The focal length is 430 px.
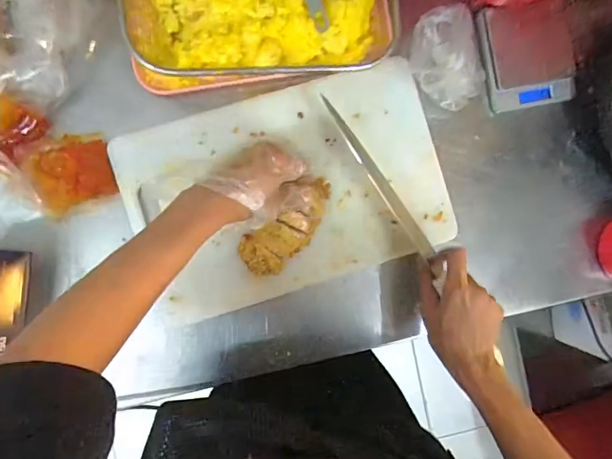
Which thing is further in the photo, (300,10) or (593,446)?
(593,446)

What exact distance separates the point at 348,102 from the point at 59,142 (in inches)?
13.11

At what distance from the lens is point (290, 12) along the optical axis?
45.8 centimetres

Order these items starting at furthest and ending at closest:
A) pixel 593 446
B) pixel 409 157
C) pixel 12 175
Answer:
1. pixel 593 446
2. pixel 409 157
3. pixel 12 175

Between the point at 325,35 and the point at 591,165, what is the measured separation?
36.6cm

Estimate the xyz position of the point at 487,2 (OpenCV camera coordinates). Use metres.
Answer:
(0.216, -0.271, 0.522)

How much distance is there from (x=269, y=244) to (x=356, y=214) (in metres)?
0.111

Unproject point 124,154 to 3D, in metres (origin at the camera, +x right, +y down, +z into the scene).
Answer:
(-0.212, -0.088, 0.491)

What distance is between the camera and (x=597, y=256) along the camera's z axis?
562 millimetres

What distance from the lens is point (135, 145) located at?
493 millimetres

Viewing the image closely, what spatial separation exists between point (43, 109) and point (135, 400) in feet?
1.112

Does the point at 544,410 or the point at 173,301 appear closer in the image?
the point at 173,301

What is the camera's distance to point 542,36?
21.61 inches

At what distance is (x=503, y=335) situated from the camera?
1.326m

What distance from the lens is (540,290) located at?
56.8 cm

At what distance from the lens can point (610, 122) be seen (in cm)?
51.9

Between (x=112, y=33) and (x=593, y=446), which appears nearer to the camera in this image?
(x=112, y=33)

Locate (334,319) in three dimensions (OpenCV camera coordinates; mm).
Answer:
(34, 110, 522)

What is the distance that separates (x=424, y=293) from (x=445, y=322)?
41 mm

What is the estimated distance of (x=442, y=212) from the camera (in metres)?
0.533

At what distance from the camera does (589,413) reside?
4.214 feet

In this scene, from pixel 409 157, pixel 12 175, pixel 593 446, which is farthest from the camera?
pixel 593 446

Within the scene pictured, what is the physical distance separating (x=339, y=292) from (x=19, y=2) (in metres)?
0.459
